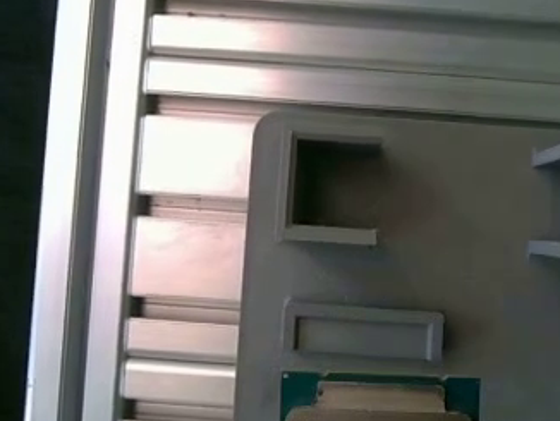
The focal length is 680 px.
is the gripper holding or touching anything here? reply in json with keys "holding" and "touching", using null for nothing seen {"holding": null, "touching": null}
How distant is the spot at pixel (47,225) from the spot at pixel (219,387), in centimeters? Round it. Best guess: 9 centimeters.
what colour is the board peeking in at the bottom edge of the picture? the board at the bottom is dark green.
How far away does the spot at pixel (79,289) sit from the point where this was shot, in centimeters? Round it. It's about 28 centimeters away.
I'd like to know the distance between the spot at pixel (313,272) and the grey fixture plate @ (478,219). I need it in centimeters. Round it. Estimated: 7 centimeters.
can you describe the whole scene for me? a flat plate with rounded corners sits on a slotted metal surface that looks like aluminium profiles. the plate has a few raised holders on it, including a three-sided one and a shallow rectangular frame, and part of a circuit board shows at the bottom. the far left side is very dark.
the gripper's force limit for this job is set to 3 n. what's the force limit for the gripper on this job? 3 n
Identify whichever of the spot at pixel (449,382) and the grey fixture plate @ (478,219) lies farther from the camera. Probably the grey fixture plate @ (478,219).
